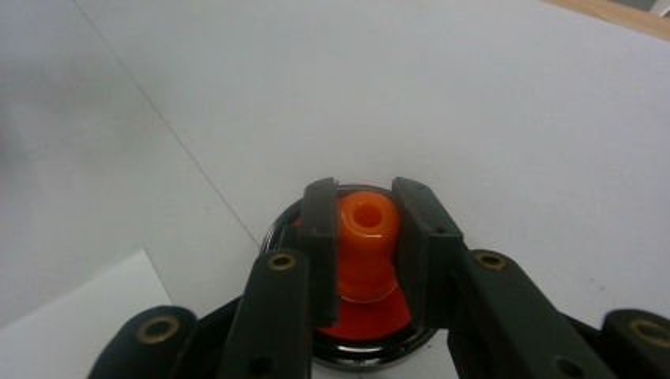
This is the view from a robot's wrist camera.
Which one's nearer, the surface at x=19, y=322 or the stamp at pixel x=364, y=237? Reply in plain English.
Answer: In the depth comparison of the surface at x=19, y=322 and the stamp at pixel x=364, y=237, the closer one is the stamp at pixel x=364, y=237.
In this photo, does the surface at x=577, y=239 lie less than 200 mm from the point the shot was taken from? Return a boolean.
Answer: True
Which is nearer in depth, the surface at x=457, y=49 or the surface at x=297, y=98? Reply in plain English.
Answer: In this photo, of the surface at x=457, y=49 and the surface at x=297, y=98, the one closer to the camera is the surface at x=297, y=98.
